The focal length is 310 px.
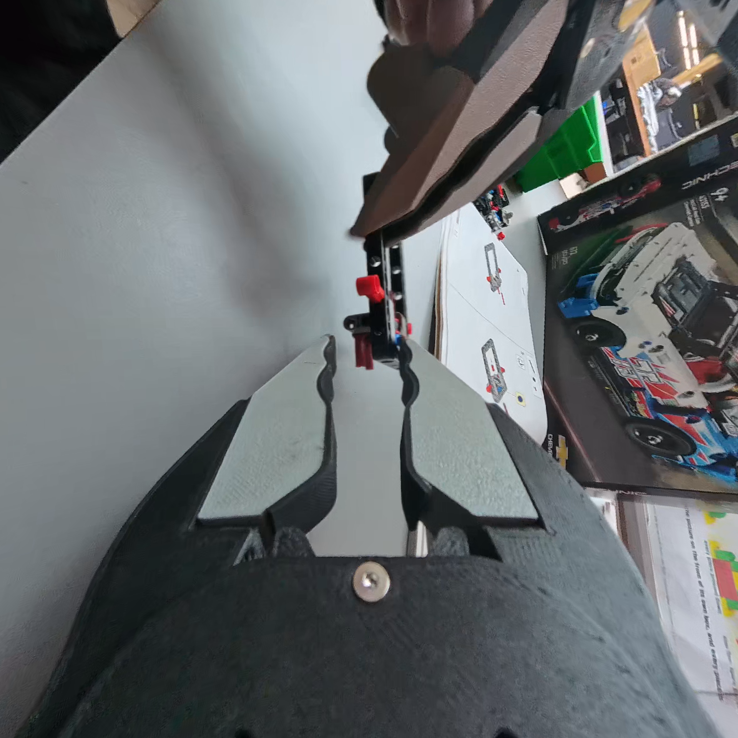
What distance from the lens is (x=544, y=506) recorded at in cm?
6.5

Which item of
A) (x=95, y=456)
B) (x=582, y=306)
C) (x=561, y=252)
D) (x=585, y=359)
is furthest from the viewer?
(x=561, y=252)

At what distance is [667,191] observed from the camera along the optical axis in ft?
1.37

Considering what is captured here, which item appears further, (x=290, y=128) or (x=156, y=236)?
(x=290, y=128)

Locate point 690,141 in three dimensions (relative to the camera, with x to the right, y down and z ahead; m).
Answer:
(0.413, -0.292, 0.398)

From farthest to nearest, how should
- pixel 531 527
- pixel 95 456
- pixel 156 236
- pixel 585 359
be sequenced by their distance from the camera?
1. pixel 585 359
2. pixel 156 236
3. pixel 95 456
4. pixel 531 527

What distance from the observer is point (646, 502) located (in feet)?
1.11

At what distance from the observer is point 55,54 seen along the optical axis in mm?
133

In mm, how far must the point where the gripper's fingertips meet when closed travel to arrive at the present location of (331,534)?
111

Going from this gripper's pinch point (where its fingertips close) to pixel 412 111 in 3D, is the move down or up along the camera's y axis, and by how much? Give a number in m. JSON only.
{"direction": "up", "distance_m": 0.089}

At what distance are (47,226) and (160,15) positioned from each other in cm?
13.4

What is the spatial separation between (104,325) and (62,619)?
0.10 m

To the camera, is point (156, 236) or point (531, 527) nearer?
point (531, 527)

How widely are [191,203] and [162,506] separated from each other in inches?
5.85

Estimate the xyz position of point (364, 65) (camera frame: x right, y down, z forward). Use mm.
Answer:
(-4, -265, 270)

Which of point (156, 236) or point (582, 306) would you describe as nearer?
point (156, 236)

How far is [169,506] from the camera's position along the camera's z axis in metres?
0.07

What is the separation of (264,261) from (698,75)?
4.72 meters

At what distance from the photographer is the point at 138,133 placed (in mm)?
143

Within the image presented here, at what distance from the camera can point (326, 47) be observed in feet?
0.79

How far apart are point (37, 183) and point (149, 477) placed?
0.12 meters

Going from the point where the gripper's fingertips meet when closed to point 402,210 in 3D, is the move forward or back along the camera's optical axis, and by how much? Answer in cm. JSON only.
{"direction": "back", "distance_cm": 2.3}

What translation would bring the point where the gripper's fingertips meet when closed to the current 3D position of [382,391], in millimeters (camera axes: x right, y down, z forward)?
(10, 30, 66)

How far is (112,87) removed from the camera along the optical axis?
0.14m

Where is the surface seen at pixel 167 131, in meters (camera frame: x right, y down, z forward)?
(-0.099, -0.116, 0.151)

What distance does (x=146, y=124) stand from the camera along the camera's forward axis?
0.478ft

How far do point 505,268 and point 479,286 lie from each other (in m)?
0.09
